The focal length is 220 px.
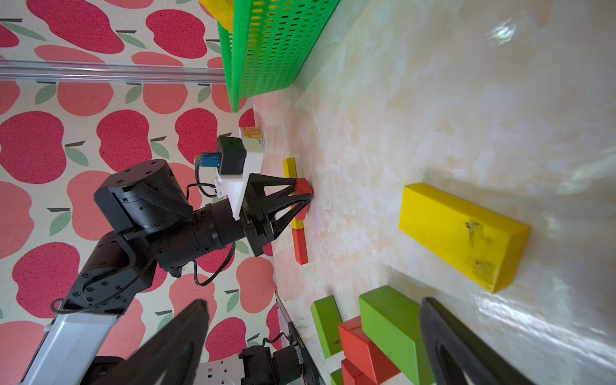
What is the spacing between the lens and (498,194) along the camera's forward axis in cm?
10.6

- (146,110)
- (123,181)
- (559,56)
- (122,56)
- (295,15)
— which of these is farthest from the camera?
(146,110)

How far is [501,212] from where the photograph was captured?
0.106 metres

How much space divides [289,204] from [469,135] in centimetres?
23.1

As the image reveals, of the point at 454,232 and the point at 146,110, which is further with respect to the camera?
the point at 146,110

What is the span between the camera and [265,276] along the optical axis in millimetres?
832

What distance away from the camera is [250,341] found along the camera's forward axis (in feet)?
2.654

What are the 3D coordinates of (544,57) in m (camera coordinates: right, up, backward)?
(0.094, 0.050, -0.084)

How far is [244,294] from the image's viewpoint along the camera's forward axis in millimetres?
805

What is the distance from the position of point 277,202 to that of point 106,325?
0.241 meters

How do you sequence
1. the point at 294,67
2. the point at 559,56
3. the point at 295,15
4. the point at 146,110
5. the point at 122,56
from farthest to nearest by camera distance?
the point at 146,110
the point at 122,56
the point at 294,67
the point at 295,15
the point at 559,56

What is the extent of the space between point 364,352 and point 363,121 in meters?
0.186

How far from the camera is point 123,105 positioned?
712 mm

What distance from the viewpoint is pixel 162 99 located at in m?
0.751

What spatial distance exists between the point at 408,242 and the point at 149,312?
0.847 metres

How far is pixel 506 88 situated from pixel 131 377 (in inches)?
6.64

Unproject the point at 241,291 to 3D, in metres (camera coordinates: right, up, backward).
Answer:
(-0.236, -0.328, -0.802)

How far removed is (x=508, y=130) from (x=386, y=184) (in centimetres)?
8.7

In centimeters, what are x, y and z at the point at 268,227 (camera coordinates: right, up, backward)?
(-5.2, -4.3, -29.4)

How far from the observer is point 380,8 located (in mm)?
159

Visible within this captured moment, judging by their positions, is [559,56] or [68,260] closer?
[559,56]

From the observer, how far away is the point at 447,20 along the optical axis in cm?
11.6

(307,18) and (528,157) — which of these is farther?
(307,18)
